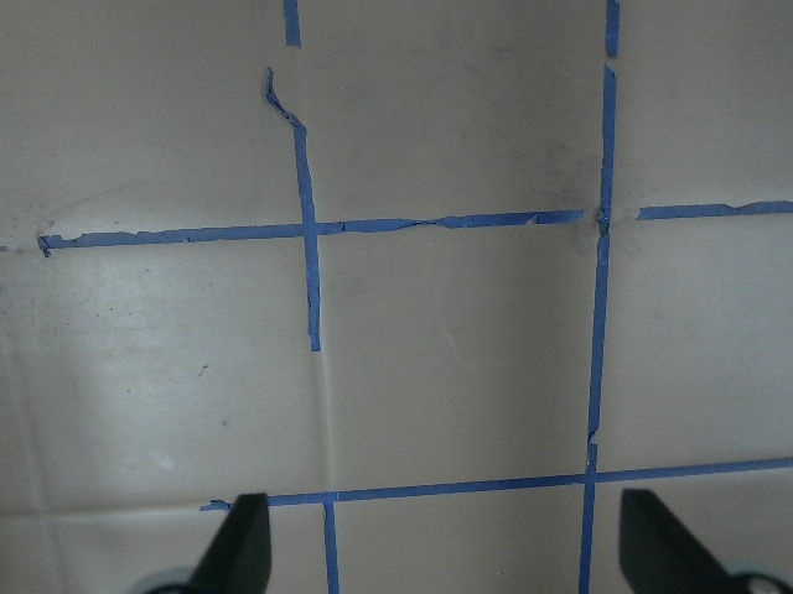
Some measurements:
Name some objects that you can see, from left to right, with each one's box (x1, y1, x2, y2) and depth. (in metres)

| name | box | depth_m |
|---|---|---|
| blue tape strip | [37, 224, 302, 257] | 0.439 |
| blue tape strip | [269, 493, 327, 506] | 0.507 |
| blue tape strip | [284, 0, 301, 47] | 0.414 |
| blue tape strip | [323, 497, 340, 594] | 0.513 |
| blue tape strip | [337, 474, 584, 501] | 0.519 |
| blue tape strip | [579, 443, 598, 594] | 0.520 |
| blue tape strip | [587, 235, 610, 442] | 0.473 |
| blue tape strip | [597, 458, 793, 483] | 0.527 |
| blue tape strip | [598, 67, 617, 235] | 0.438 |
| blue tape strip | [606, 0, 621, 58] | 0.429 |
| blue tape strip | [637, 200, 793, 220] | 0.471 |

